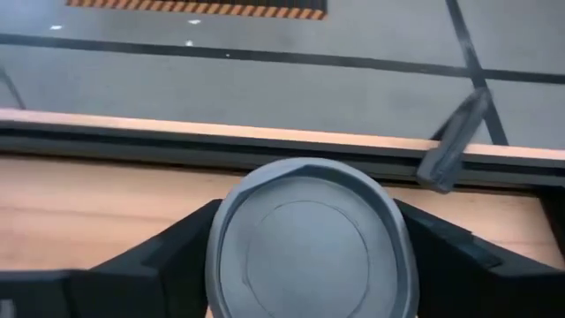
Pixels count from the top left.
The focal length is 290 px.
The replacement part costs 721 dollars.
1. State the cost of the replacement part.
721 dollars
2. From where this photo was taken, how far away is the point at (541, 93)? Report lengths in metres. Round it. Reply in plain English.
The point at (541, 93) appears at a camera distance of 1.4 meters.
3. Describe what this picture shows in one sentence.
A grey round object sits between dark gripper-like parts over a light wooden surface, with a grey tiled area behind it.
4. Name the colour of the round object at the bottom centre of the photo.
Grey
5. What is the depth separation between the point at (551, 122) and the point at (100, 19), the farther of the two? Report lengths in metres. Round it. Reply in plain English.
How much farther the point at (100, 19) is than the point at (551, 122) from the camera: 0.3 meters.
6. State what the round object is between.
The round object is between two dark gripper-like parts.
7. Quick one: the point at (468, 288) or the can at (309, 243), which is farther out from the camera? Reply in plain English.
Of the can at (309, 243) and the point at (468, 288), the one sitting further away is the can at (309, 243).
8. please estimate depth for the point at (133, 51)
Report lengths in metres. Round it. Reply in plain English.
The range from the camera to the point at (133, 51) is 1.5 meters.
